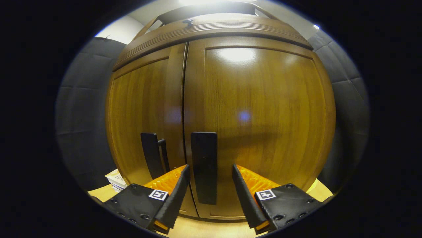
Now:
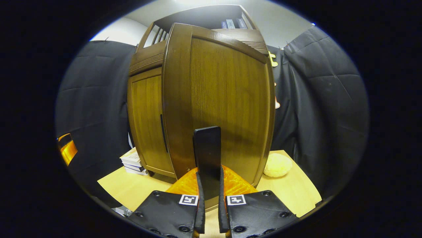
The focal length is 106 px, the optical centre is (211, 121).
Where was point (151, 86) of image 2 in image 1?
[134, 81]
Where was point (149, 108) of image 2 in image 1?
[128, 118]
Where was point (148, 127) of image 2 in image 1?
[129, 149]
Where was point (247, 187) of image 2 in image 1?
on the gripper
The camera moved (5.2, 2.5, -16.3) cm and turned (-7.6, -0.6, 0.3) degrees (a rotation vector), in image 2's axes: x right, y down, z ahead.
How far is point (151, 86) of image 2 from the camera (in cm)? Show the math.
In image 1: (134, 81)
Lens distortion: too large to triangulate
Estimated depth ≈ 32.3 cm
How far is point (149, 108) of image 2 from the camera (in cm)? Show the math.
In image 1: (128, 118)
Lens distortion: too large to triangulate
Estimated depth ≈ 34.4 cm
